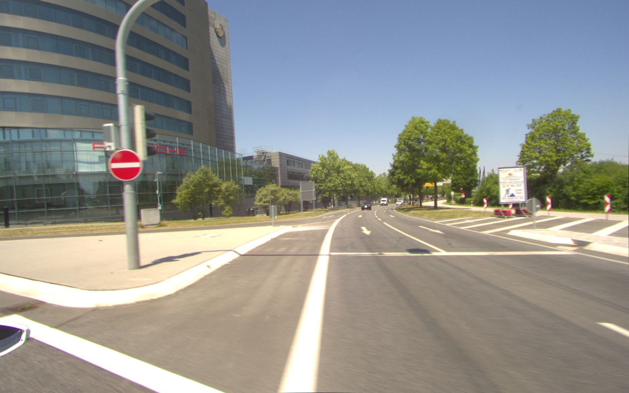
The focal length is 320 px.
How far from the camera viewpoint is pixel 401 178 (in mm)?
59397

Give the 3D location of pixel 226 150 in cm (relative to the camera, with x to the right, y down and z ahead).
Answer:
(-1872, -1047, 6795)

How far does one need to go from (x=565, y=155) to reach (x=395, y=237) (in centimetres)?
3680

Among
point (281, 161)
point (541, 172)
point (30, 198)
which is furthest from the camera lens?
point (281, 161)

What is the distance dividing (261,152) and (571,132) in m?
59.1

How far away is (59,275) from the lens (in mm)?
6132

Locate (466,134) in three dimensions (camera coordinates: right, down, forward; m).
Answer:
(21.15, -9.14, 44.78)

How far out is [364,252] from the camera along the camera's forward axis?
9.95m

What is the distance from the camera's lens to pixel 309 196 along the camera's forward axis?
46.9 metres

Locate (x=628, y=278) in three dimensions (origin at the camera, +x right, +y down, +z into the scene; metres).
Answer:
(6.09, 1.42, 6.24)

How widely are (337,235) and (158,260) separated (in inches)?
348

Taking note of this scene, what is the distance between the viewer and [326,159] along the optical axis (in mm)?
78778

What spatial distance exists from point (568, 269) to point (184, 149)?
39.6 meters

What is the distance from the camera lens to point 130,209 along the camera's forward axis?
35.0 m

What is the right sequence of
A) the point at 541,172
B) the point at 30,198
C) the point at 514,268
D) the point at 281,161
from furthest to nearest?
the point at 281,161 > the point at 541,172 > the point at 30,198 > the point at 514,268

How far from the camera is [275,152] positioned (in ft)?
256

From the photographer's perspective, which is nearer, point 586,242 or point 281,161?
point 586,242

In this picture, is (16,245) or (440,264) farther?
(16,245)

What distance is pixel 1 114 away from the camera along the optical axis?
118 ft

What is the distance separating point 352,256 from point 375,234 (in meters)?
6.80

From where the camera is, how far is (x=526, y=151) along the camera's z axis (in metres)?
43.3

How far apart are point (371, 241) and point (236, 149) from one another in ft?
205
